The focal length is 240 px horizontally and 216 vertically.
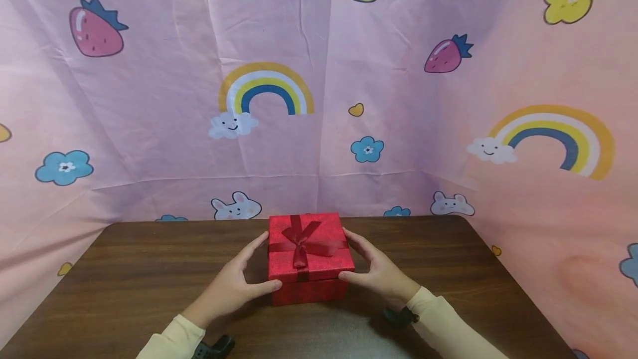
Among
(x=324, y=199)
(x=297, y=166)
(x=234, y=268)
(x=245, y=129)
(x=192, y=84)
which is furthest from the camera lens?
(x=324, y=199)

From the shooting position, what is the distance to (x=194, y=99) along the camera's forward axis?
464 mm

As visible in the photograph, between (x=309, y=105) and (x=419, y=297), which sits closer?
(x=419, y=297)

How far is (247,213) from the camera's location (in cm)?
66.2

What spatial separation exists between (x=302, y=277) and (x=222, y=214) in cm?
35.2

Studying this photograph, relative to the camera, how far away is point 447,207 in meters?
0.75

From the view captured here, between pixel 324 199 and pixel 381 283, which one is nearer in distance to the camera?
pixel 381 283

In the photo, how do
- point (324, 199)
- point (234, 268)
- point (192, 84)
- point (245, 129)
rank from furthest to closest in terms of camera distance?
point (324, 199), point (245, 129), point (192, 84), point (234, 268)

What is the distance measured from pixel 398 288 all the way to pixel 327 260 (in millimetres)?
129

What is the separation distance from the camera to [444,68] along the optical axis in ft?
1.70

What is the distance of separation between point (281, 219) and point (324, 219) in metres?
0.09

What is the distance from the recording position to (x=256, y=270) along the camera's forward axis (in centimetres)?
50.6

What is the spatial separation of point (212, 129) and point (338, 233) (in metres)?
0.36

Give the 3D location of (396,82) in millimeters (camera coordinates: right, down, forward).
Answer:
(147, -230, 518)

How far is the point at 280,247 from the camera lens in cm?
43.5

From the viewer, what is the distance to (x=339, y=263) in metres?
0.43

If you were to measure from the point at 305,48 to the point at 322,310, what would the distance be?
0.56 m

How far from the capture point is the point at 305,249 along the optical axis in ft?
1.43

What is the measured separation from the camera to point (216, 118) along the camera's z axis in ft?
1.61

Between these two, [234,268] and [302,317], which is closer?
[234,268]

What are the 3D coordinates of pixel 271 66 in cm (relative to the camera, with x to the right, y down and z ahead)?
(-10.7, -23.3, 44.6)

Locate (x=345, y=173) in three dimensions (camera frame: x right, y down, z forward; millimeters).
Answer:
(43, -15, 615)

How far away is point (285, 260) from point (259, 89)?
0.36m
